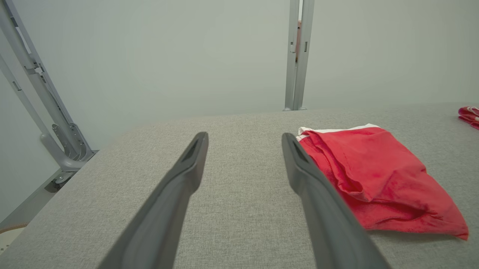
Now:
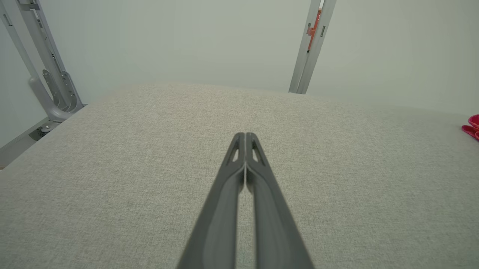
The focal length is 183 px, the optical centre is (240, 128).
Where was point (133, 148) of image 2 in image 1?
[137, 194]
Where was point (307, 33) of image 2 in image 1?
[291, 51]
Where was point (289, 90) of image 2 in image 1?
[285, 106]
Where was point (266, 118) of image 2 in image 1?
[260, 144]
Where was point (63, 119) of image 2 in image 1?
[74, 169]
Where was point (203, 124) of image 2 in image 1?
hidden
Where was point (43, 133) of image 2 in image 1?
[58, 184]
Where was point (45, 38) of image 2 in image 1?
[51, 96]
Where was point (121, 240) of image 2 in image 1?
out of view
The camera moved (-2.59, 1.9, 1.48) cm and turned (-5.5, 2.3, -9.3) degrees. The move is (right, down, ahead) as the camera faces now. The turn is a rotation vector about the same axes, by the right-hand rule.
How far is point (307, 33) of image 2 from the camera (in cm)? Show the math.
In image 1: (291, 51)
Lens distortion: small
Corrected for the turn = (291, 51) rotated by (5.5, -2.3, 9.3) degrees = (299, 40)
Shift in x = 299 - 307 = -8 px, too small to triangulate
Depth by eye ≈ 64.1 cm
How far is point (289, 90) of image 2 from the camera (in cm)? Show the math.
In image 1: (285, 106)
Lens distortion: small
Corrected for the turn = (285, 106) rotated by (5.5, -2.3, 9.3) degrees = (282, 95)
Shift in x = 282 - 289 = -7 px, too small to triangulate
Depth by eye ≈ 77.4 cm
